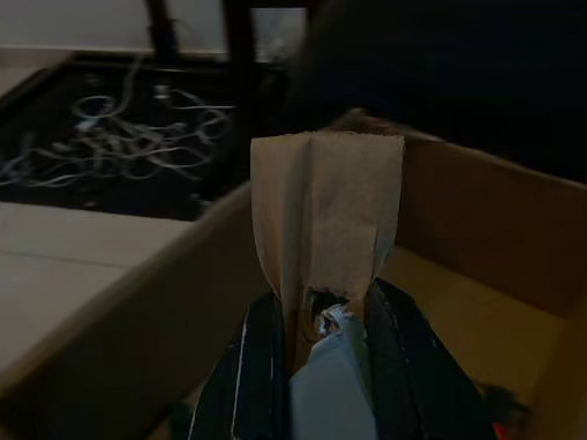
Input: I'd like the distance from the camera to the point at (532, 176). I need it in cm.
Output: Looks like 44.0 cm.
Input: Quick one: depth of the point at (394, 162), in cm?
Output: Looks like 10.7 cm.
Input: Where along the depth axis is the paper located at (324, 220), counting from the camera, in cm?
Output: It's about 10.5 cm away.
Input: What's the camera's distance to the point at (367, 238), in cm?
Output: Around 10.4 cm.
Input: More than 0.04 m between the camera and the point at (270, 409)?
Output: Yes.
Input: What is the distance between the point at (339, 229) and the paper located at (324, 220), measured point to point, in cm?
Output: The distance is about 0.4 cm.
